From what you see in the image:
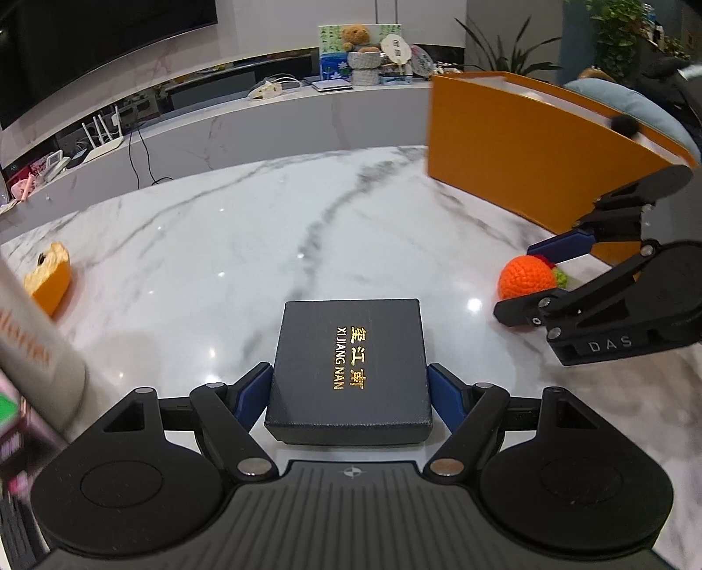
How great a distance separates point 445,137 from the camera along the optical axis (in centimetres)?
28.0

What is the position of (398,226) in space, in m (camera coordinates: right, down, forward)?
(0.040, -0.057, 0.274)

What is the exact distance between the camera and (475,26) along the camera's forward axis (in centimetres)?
112.7

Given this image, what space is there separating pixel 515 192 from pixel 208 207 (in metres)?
0.311

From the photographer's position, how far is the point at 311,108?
111.0cm

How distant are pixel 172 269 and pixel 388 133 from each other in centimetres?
125.0

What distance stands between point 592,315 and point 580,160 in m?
0.168

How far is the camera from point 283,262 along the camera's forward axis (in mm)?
249

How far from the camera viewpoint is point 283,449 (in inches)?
5.66

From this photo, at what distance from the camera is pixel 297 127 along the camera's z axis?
1148mm

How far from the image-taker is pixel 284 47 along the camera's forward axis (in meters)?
1.087

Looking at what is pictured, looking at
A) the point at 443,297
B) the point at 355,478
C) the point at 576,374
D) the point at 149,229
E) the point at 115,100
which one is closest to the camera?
the point at 355,478

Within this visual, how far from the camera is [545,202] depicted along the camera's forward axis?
249 millimetres

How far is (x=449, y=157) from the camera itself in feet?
0.968

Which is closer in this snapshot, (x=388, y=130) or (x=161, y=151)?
(x=161, y=151)

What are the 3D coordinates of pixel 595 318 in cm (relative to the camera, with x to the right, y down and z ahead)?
(10.6, 1.1, 11.4)

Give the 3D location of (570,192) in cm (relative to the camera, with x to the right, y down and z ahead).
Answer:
(18.7, -8.7, 22.6)

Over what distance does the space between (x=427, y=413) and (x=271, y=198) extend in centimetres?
27.1

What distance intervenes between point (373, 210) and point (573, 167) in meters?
0.185

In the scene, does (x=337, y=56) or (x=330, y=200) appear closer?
(x=330, y=200)

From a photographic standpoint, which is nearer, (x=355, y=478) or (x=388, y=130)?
(x=355, y=478)

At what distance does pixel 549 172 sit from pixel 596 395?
0.600 feet

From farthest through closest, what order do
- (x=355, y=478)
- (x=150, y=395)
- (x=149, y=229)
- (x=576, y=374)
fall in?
(x=149, y=229) → (x=576, y=374) → (x=150, y=395) → (x=355, y=478)
